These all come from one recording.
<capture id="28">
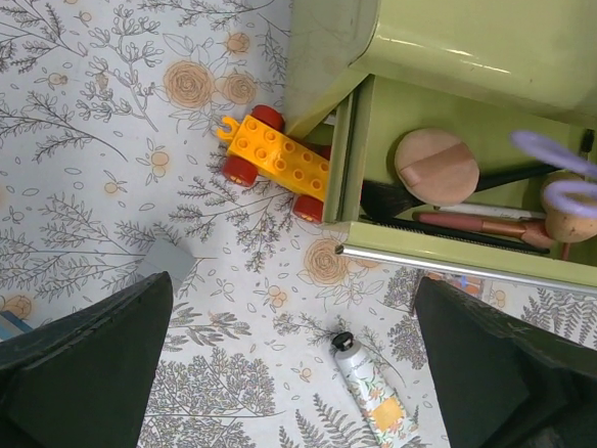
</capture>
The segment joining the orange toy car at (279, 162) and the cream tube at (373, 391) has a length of twenty centimetres.
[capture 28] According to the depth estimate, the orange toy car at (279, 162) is thirty-four centimetres from the camera.
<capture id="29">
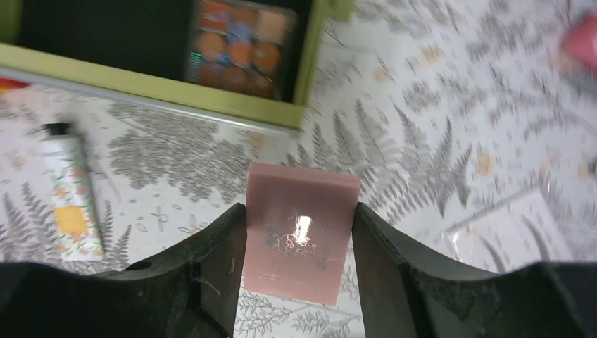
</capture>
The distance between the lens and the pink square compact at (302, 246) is fifteen centimetres.
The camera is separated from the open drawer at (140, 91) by eighteen centimetres.
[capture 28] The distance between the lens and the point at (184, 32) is thirty-six centimetres.
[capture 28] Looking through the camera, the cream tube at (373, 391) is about thirty-five centimetres away.
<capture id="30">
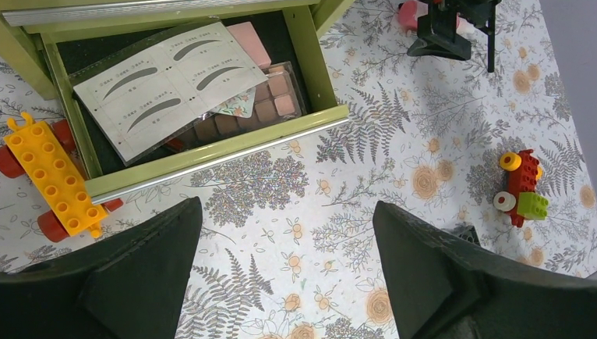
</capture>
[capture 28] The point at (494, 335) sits nine centimetres from the camera.
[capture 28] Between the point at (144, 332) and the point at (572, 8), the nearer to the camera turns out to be the point at (144, 332).
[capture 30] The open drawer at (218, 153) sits twenty-nine centimetres from the camera.
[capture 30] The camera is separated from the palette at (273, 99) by thirty-four centimetres.
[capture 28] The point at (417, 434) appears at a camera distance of thirty-eight centimetres.
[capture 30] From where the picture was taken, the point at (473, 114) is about fifty-one centimetres away.
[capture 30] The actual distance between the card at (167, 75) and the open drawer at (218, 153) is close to nine centimetres.
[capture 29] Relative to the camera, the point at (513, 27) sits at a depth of twenty-three centimetres.
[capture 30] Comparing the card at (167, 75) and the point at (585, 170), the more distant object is the point at (585, 170).
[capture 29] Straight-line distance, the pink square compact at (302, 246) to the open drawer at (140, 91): thirteen centimetres.
